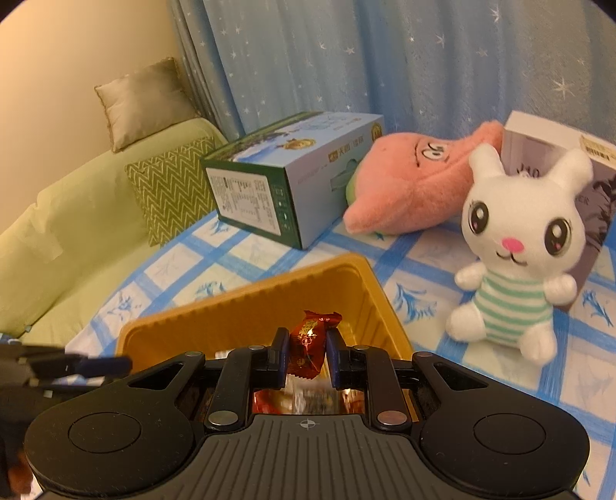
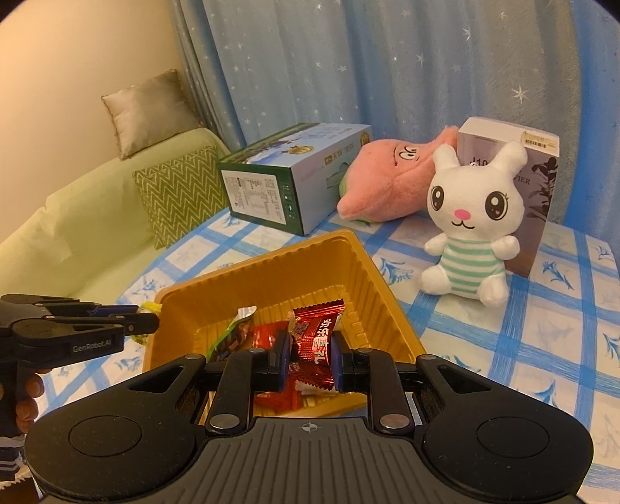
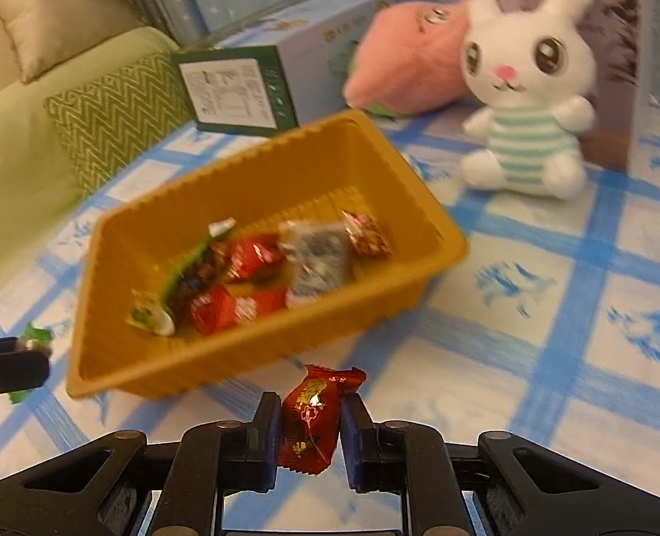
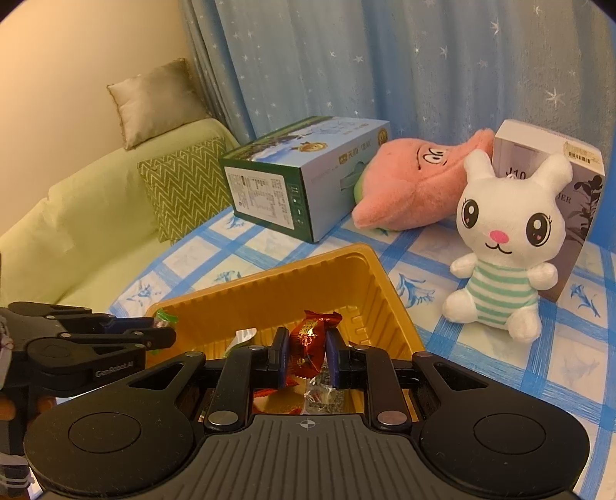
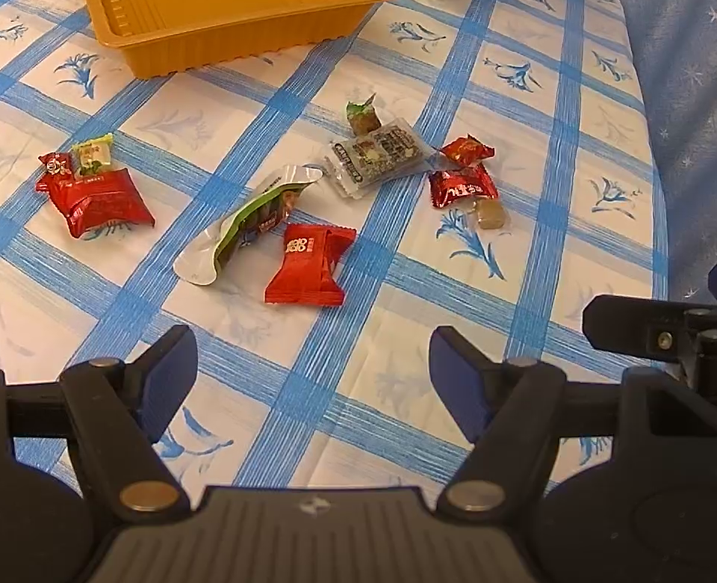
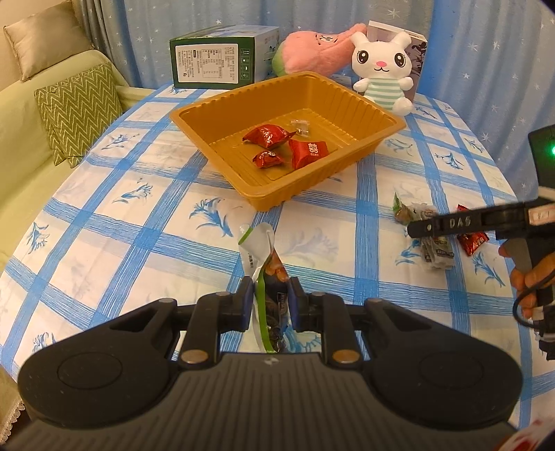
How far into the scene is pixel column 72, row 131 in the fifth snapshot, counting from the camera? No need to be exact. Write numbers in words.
thirty-eight centimetres

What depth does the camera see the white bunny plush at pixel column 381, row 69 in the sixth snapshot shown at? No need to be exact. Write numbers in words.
forty centimetres

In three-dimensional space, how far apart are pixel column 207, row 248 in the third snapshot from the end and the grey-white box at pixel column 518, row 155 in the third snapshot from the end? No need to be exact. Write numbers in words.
forty-eight centimetres

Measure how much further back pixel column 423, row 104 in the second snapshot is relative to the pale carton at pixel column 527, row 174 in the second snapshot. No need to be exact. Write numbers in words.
twenty-eight centimetres

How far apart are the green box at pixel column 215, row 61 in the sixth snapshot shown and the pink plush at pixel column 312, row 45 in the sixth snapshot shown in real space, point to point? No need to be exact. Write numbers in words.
twenty-two centimetres

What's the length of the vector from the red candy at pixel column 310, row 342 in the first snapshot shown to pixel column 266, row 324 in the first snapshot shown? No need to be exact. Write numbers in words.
sixteen centimetres

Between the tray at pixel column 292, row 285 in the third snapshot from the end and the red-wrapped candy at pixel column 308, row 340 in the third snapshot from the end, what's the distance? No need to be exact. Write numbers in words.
eighteen centimetres

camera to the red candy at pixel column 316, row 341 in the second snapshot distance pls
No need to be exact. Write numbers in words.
fourteen centimetres

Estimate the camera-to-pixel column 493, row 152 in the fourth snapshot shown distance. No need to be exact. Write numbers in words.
twenty-five centimetres

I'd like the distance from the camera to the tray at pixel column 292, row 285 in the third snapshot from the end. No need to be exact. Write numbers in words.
thirty-one centimetres

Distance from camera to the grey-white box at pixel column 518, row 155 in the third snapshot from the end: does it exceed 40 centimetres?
no

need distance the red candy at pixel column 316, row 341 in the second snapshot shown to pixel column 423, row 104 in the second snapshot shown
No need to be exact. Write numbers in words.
sixty-two centimetres

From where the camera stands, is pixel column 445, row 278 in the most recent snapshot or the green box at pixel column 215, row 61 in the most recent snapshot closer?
pixel column 445, row 278 in the most recent snapshot

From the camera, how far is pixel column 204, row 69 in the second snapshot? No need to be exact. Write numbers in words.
one hundred seven centimetres

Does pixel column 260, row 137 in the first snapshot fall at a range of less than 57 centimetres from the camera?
yes

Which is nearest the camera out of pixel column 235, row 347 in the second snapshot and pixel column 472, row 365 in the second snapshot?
pixel column 472, row 365 in the second snapshot

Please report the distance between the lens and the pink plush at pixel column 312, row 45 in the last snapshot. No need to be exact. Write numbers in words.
forty-eight centimetres

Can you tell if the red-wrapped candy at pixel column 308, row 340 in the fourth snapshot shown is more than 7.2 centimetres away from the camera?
yes

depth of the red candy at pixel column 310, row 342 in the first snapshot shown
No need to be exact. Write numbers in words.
thirteen centimetres

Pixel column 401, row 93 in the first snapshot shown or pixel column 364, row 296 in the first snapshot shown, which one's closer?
pixel column 364, row 296 in the first snapshot shown

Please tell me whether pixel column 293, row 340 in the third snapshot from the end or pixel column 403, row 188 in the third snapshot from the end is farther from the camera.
pixel column 403, row 188 in the third snapshot from the end

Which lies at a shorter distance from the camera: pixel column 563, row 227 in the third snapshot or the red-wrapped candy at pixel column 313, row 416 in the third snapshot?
the red-wrapped candy at pixel column 313, row 416 in the third snapshot

